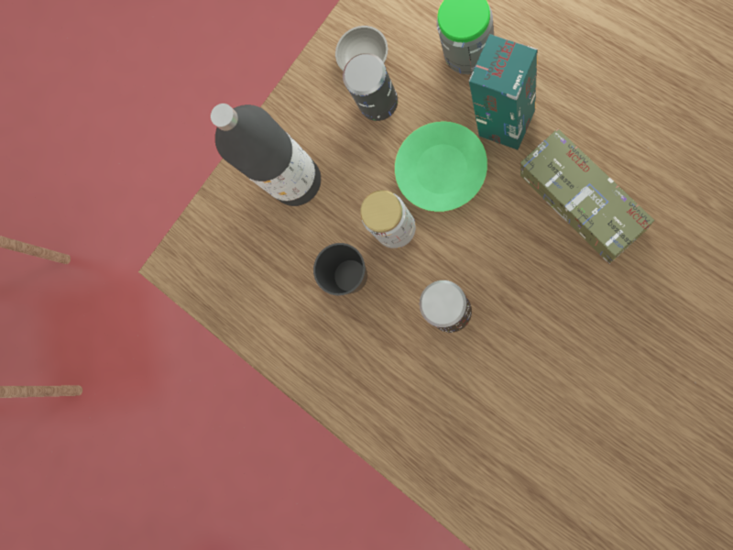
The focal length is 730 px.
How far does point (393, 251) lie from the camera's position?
1176 millimetres

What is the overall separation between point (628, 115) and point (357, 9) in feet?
1.578

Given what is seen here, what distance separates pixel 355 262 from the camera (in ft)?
3.881

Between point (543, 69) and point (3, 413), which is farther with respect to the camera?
point (3, 413)

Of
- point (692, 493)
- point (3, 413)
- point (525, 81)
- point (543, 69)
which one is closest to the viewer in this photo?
point (525, 81)

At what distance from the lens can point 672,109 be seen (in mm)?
1117

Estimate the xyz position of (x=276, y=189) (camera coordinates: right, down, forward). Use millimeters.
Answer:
(-137, -130, 1115)

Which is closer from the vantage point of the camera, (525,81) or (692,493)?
(525,81)

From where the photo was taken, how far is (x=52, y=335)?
2099 mm

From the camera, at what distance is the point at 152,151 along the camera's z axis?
2.116 meters

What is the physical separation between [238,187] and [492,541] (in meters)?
0.695

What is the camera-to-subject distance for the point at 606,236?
103.9 cm

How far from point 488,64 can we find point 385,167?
0.957ft

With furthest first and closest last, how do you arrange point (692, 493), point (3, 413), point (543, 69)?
point (3, 413), point (543, 69), point (692, 493)

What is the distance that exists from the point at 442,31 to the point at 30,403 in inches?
64.14

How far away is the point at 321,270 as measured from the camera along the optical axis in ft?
3.737

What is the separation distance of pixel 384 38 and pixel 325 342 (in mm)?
506

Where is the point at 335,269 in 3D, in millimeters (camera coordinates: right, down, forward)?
(-50, -8, 1187)

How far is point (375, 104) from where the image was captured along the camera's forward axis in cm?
113.8

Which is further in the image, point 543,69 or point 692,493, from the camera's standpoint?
point 543,69

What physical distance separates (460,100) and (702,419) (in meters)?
0.605

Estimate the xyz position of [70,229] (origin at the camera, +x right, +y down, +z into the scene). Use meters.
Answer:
(-0.863, -0.132, 2.136)

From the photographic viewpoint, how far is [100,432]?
2026 mm
